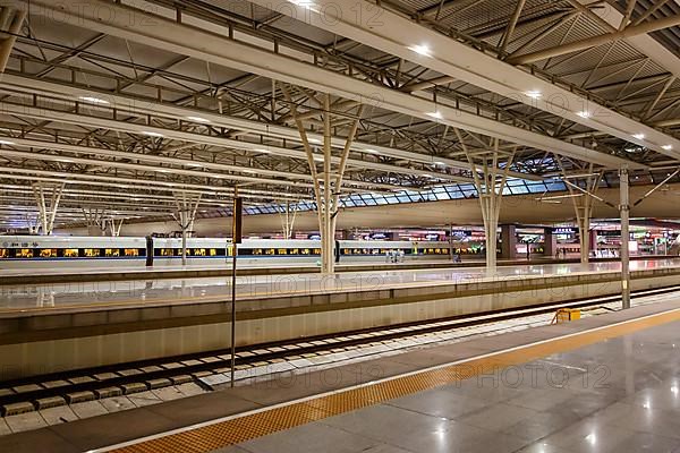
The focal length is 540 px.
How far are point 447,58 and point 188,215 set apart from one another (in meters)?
37.1

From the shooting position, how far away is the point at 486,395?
593 centimetres

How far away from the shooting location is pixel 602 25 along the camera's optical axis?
409 inches

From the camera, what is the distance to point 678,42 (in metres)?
11.6

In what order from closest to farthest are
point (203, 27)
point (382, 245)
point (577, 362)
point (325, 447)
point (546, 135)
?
point (325, 447) < point (577, 362) < point (203, 27) < point (546, 135) < point (382, 245)

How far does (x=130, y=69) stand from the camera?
1505 cm

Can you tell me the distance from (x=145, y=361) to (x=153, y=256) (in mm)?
23497

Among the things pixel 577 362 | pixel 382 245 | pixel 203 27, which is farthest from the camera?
pixel 382 245

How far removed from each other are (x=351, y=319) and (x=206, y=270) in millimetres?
12327

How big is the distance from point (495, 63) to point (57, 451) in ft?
30.6

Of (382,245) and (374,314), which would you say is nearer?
(374,314)

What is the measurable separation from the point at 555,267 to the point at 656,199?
41.1 ft

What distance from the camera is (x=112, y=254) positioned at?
30.2 metres

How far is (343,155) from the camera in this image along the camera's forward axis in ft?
65.0

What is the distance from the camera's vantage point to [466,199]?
143 feet

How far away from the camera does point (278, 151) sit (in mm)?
22922

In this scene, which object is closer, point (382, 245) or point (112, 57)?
point (112, 57)

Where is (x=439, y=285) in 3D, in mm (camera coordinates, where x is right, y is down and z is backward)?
(3117, 1870, -17125)

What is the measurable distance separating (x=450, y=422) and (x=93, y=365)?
7.03m

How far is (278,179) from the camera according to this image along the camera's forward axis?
34.8 m

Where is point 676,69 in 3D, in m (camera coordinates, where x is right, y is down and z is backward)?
(7.37, -3.44, -11.95)

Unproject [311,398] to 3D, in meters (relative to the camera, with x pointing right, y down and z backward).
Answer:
(-0.31, 1.85, -5.88)

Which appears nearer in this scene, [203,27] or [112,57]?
[203,27]
